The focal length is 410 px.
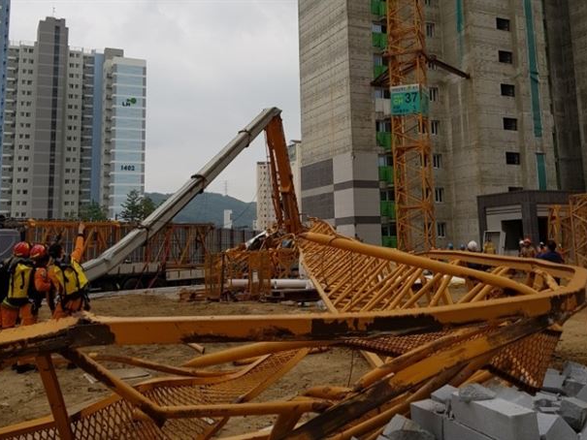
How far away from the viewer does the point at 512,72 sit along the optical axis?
3288 centimetres

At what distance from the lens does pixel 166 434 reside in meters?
3.19

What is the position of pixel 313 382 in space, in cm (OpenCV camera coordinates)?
(27, 216, 550)

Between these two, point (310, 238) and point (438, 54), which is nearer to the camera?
point (310, 238)

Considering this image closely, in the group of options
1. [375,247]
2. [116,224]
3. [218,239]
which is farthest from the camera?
[218,239]

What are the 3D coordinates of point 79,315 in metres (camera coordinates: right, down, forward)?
(-1.01, 0.45, 1.97)

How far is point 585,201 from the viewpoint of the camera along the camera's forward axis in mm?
21245

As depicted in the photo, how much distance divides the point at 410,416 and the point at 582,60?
142 feet

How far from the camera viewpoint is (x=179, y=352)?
7.76 metres

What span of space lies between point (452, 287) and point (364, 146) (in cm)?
1742

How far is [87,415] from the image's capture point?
9.68ft

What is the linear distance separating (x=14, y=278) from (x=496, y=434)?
6.45 meters

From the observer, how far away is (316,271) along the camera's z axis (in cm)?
869

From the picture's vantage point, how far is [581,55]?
35391 mm

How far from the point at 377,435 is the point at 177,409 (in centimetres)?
139

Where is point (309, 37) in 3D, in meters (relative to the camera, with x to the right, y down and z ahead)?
(1.32, -15.49, 35.05)

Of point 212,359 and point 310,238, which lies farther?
point 310,238

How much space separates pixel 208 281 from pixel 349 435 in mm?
12598

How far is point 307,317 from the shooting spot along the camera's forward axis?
7.11 feet

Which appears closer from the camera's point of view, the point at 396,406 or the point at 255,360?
the point at 396,406

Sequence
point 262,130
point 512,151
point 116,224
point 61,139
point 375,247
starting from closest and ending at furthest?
point 375,247 < point 262,130 < point 116,224 < point 512,151 < point 61,139

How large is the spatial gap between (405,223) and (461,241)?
564 cm

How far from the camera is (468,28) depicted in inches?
1254
